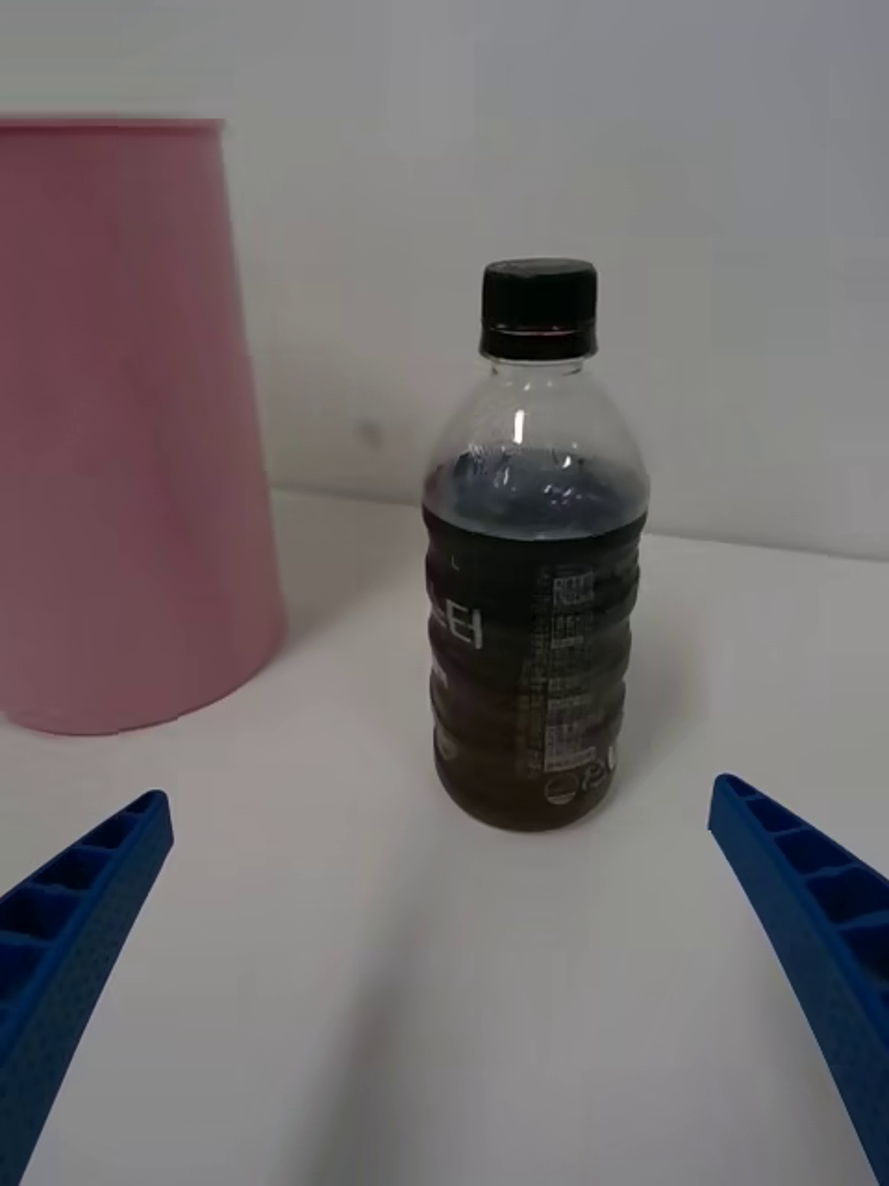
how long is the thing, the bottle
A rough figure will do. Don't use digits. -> seven inches
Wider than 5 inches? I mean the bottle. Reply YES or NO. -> NO
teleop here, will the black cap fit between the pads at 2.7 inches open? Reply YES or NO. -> YES
